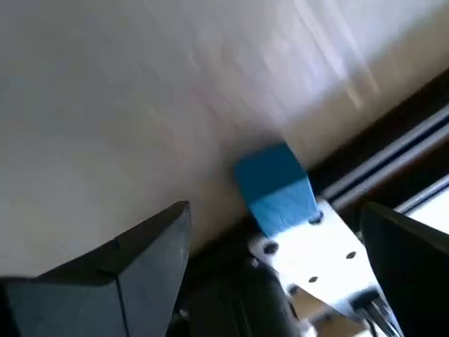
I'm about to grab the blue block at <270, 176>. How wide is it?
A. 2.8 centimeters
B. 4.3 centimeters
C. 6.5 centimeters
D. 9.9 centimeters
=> A
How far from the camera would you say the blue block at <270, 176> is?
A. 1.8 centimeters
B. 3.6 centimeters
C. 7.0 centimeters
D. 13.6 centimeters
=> D
